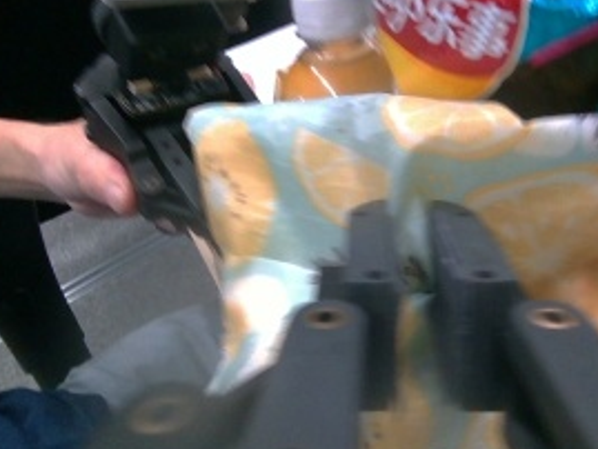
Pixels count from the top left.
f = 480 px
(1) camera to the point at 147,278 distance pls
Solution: About 151.4 cm from the camera.
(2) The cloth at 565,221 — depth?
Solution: It's roughly 9.7 cm from the lens.
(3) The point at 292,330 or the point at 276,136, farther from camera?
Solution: The point at 276,136, I'd say.
